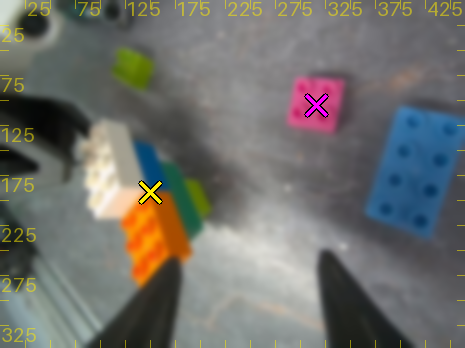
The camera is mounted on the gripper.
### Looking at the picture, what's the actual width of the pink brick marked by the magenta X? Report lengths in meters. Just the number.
0.032

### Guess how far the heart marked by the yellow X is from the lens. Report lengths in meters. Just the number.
0.142

